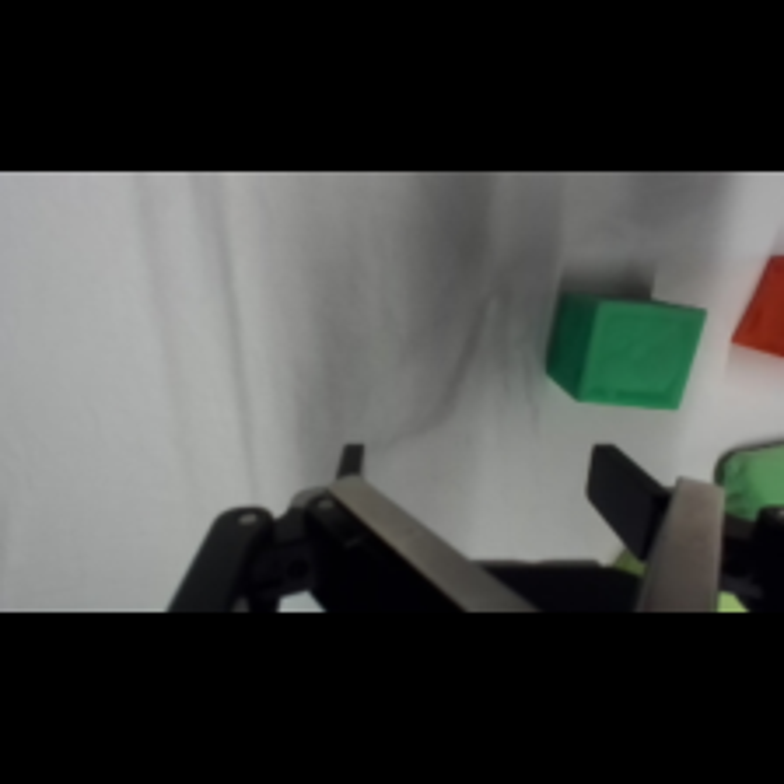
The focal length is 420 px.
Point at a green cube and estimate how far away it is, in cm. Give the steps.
Pixel: (628, 348)
Edge pixels: (617, 402), (630, 298)
Size in pixels = √((630 - 617)² + (402 - 298)²) = 105 px
Real size ≈ 5.5 cm
Depth = focal length · real size / size in pixels = 420 · 5.5 / 105 = 22.0 cm
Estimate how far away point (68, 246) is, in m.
0.262
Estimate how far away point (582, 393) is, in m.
0.227
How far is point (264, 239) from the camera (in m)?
0.257
